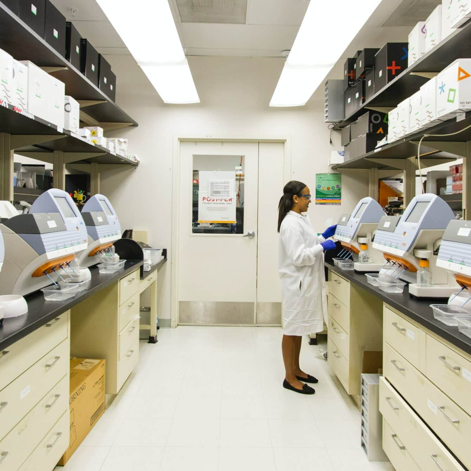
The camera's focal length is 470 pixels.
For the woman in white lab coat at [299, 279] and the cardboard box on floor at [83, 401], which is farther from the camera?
woman in white lab coat
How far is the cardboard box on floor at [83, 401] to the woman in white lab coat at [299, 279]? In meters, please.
1.644
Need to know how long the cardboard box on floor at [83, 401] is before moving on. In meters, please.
0.649
